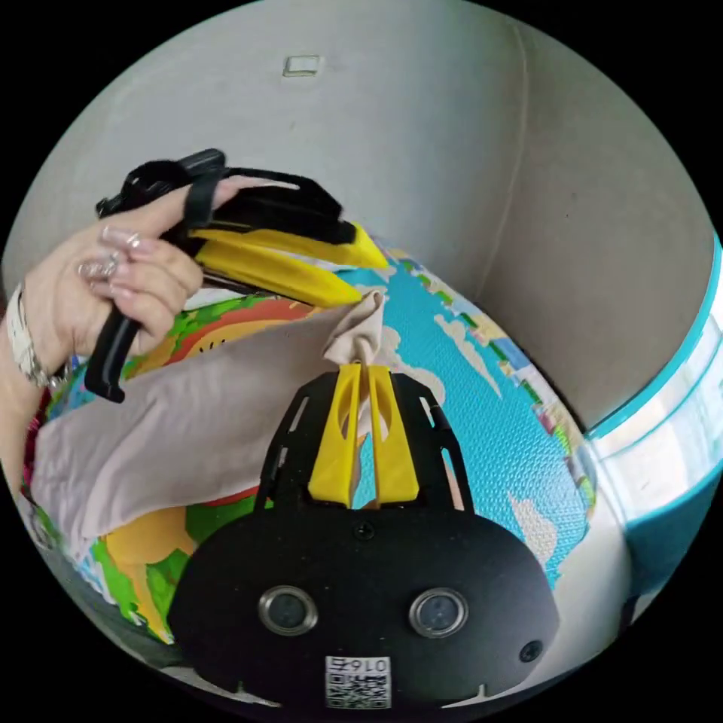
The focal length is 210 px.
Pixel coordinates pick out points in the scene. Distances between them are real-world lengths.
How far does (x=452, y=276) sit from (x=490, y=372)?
1353mm

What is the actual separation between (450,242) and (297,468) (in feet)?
5.05

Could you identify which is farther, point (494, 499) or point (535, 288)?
point (535, 288)

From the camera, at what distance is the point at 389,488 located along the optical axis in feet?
0.20

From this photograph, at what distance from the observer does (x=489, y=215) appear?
3.613 feet

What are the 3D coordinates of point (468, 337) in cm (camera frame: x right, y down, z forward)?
(21.3, -6.2, 40.7)

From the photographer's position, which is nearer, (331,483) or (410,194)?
(331,483)

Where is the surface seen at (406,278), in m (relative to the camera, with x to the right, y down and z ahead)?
(0.118, -0.258, 0.579)

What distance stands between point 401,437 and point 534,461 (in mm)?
313

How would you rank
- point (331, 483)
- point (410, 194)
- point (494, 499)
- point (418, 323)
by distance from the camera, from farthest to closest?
point (410, 194), point (418, 323), point (494, 499), point (331, 483)

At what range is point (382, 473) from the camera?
6.4 centimetres

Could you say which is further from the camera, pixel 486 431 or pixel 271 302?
pixel 271 302

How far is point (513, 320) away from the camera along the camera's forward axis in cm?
143.0

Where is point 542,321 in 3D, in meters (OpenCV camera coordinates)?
(1.261, -0.325, 1.182)

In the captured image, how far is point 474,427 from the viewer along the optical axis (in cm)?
28.2

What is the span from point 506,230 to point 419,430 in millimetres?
1838

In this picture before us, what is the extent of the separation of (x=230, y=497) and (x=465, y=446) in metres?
0.33

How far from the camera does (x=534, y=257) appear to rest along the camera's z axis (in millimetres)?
1074

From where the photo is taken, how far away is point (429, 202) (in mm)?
953

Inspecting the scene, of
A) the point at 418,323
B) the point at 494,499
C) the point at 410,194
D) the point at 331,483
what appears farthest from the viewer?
the point at 410,194

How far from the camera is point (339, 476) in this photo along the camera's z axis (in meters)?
0.06

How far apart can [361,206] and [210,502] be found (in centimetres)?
118.5

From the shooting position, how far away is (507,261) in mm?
1284
